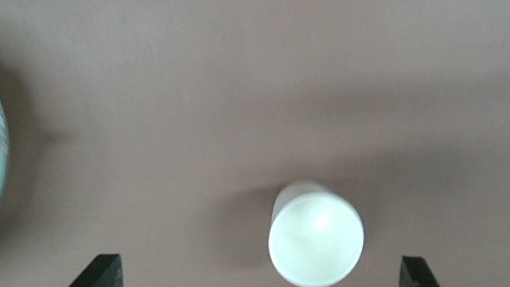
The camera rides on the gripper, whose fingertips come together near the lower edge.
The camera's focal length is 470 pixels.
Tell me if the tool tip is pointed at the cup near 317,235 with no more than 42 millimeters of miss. no
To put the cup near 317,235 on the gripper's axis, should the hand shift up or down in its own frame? It's down.
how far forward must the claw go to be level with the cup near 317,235 It's 20.6 centimeters.
